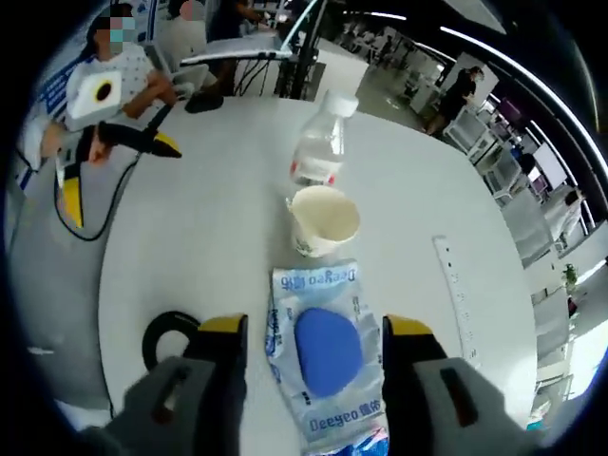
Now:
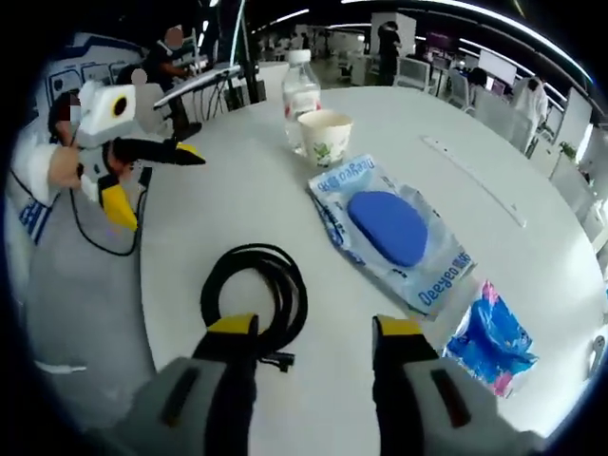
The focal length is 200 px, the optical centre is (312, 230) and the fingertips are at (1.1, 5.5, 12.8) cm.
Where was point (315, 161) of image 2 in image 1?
[295, 245]
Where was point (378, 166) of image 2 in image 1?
[358, 281]
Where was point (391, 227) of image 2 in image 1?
[325, 359]
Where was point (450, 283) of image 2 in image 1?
[343, 424]
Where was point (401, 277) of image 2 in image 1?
[304, 403]
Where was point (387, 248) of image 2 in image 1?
[308, 375]
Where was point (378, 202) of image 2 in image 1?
[330, 327]
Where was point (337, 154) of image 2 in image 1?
[319, 254]
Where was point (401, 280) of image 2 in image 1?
[302, 405]
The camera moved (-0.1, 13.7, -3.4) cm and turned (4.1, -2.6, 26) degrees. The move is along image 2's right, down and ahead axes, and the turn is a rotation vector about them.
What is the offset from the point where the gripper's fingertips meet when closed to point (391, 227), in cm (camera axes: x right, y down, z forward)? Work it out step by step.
In image 1: (325, 359)
Lens distortion: too large to triangulate
Depth ~ 20.9 cm
Right of the camera ~ 8.8 cm
Down from the camera ~ -0.3 cm
Offset = (right, down, depth) - fingertips = (8.8, -0.3, 20.9) - (1.1, 5.5, 12.8) = (7.7, -5.8, 8.1) cm
Would the fingertips close on that exact spot? no
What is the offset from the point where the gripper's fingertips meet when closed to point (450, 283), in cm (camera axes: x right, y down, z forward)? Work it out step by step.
In image 1: (343, 424)
Lens distortion: too large to triangulate
Depth ~ 15.6 cm
Right of the camera ~ 13.5 cm
Down from the camera ~ 5.2 cm
Offset = (right, down, depth) - fingertips = (13.5, 5.2, 15.6) - (1.1, 5.5, 12.8) = (12.4, -0.3, 2.8) cm
Would the fingertips close on that exact spot? no
